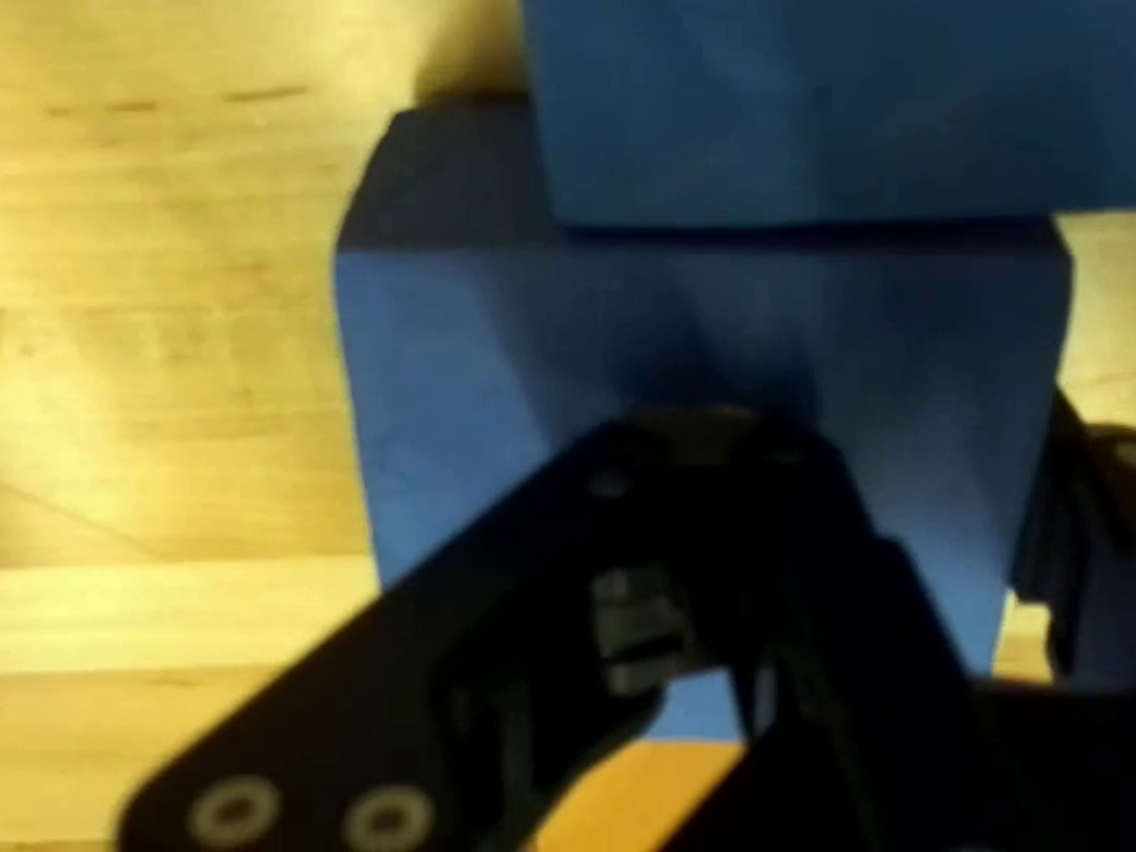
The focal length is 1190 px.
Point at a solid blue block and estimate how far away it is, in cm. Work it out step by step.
Pixel: (521, 330)
Edges: (340, 326), (1043, 429)
Size in the image = √((1043 - 340)² + (429 - 326)²) = 711 px
Actual size ≈ 7.6 cm
Depth = focal length × actual size / size in the image = 1190 × 7.6 / 711 = 12.7 cm
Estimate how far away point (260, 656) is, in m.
0.210
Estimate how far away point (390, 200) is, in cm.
12.9
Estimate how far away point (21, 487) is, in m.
0.190
